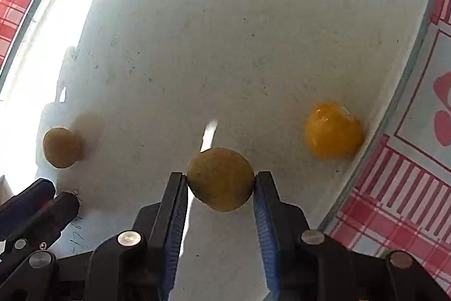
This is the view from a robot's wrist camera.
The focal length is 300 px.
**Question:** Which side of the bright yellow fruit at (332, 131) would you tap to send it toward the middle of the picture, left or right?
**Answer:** right

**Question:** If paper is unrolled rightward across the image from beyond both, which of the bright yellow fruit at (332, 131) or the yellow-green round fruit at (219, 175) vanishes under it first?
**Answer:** the yellow-green round fruit

